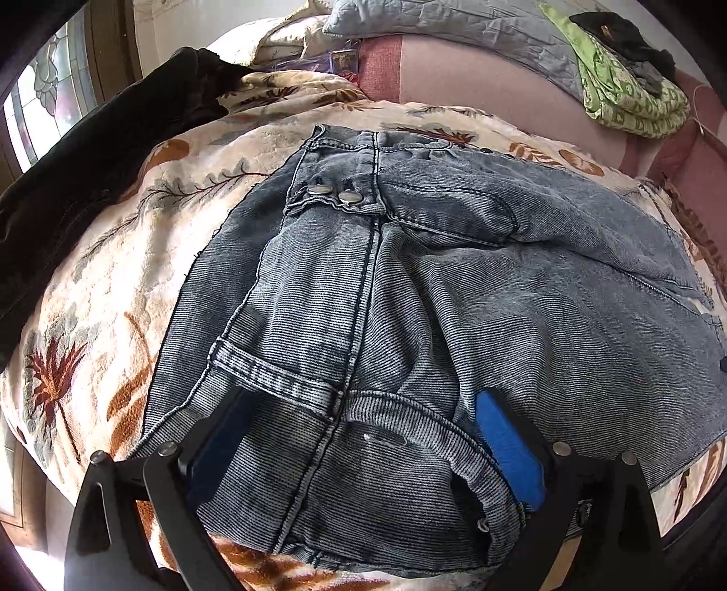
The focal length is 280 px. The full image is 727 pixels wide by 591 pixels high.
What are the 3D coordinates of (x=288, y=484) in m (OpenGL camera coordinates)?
(-0.027, -0.062, -0.085)

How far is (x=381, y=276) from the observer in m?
0.122

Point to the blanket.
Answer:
[105, 291]

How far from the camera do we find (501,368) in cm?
10.3

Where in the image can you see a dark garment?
(105,136)

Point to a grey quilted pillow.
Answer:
[454, 32]

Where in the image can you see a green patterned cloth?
(631,95)

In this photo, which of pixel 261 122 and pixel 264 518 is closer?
pixel 264 518

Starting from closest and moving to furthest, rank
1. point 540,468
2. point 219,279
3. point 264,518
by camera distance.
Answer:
point 540,468 → point 264,518 → point 219,279

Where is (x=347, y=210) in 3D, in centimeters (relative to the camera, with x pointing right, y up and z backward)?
(-0.8, 6.0, -15.5)

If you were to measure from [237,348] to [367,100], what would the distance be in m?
0.556

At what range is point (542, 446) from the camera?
0.209ft

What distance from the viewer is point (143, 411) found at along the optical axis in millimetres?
101

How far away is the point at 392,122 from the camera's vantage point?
1.116 feet

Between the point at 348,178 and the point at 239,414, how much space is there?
0.160m

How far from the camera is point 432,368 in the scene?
102 millimetres

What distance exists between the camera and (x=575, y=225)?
0.171 m

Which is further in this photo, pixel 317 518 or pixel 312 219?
pixel 312 219

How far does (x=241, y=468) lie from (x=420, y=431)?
0.069 metres

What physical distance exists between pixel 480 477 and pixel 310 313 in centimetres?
9.3

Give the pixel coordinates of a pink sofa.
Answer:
(477, 68)

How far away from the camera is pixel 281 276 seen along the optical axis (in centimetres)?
13.1
